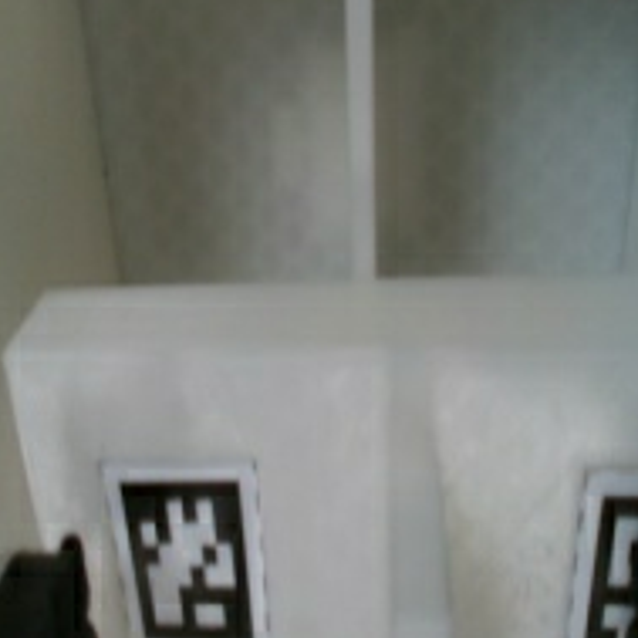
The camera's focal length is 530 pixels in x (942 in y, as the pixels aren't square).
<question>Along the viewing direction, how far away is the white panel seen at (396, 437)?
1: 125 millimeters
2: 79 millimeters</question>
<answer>2</answer>
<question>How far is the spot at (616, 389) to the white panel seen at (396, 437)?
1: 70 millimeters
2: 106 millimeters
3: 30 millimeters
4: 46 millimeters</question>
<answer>3</answer>
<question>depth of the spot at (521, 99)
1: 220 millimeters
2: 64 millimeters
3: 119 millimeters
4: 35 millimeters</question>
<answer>3</answer>
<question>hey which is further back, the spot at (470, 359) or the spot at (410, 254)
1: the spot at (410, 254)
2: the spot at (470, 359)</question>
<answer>1</answer>
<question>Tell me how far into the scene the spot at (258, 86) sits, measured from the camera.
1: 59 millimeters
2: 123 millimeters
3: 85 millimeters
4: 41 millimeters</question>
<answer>2</answer>
